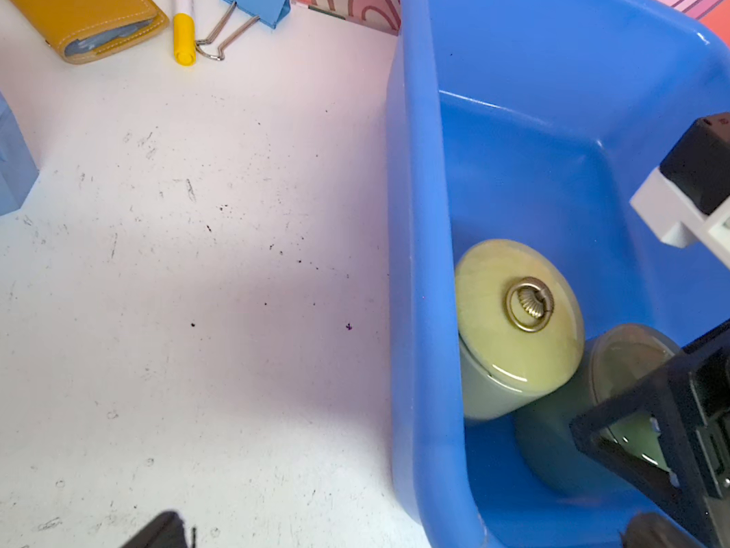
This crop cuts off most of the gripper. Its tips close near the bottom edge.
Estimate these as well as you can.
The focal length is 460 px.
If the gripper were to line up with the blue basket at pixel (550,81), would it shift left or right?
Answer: Right, as far as I can tell.
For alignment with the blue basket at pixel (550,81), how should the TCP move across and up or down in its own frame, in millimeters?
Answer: It's 135mm to the right and 49mm up.
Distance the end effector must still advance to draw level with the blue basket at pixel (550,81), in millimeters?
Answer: That'd be 391mm.
